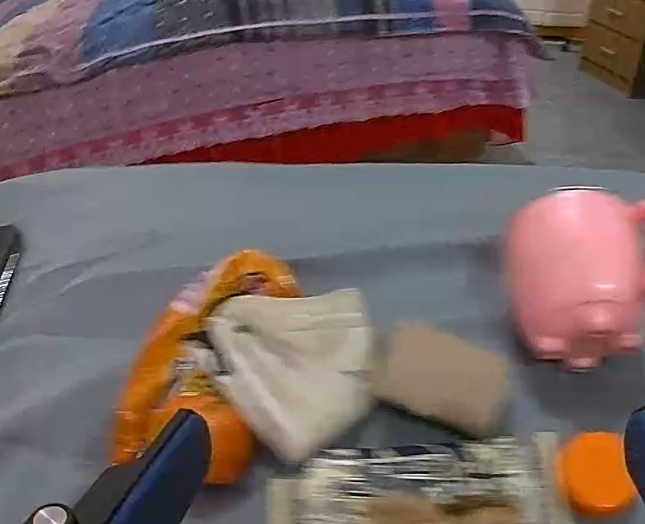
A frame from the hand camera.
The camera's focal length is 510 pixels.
| the surface at column 570, row 404 vs the surface at column 489, row 72 closest | the surface at column 570, row 404 |
| depth of the surface at column 308, row 330 | 245mm |
| the surface at column 521, row 512 camera range | 172mm |
| closer to camera (the surface at column 589, row 106 vs the surface at column 6, row 383) | the surface at column 6, row 383 |
| measured depth of the surface at column 35, row 210 | 363mm |
